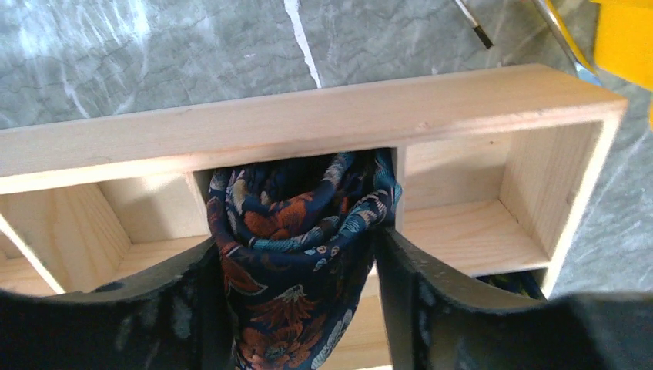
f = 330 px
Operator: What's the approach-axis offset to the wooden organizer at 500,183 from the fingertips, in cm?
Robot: about 4.4cm
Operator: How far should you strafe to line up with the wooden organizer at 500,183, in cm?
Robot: right: 10.7cm
